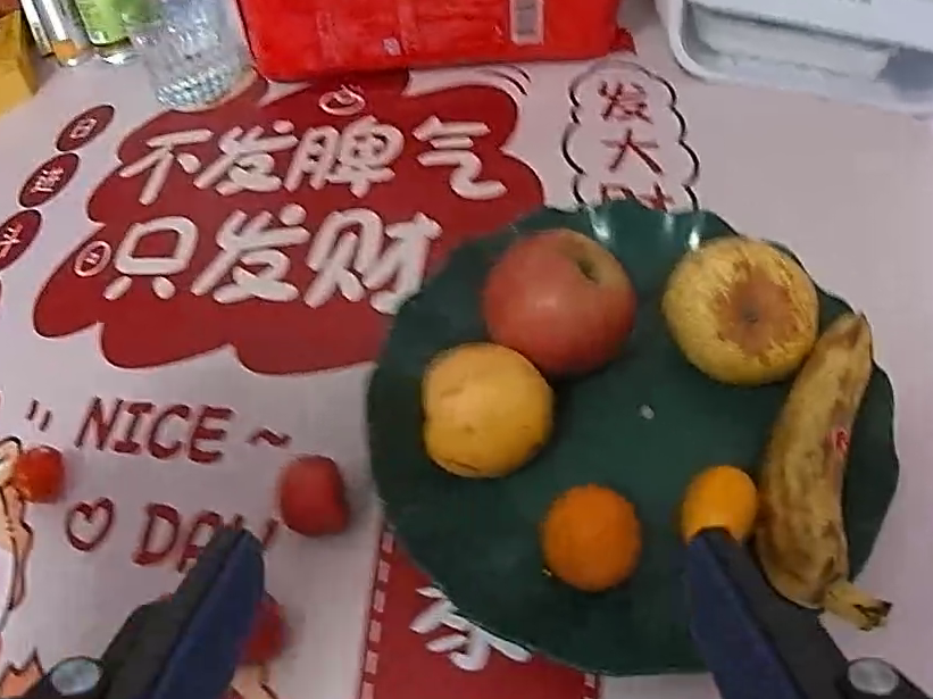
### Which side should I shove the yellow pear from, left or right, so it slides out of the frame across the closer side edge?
left

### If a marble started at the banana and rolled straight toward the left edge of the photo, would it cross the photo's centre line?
yes

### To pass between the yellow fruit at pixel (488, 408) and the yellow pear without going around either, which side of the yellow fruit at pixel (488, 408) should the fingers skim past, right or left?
right

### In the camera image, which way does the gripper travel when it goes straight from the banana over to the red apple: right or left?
left

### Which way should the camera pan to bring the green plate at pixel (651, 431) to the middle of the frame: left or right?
right

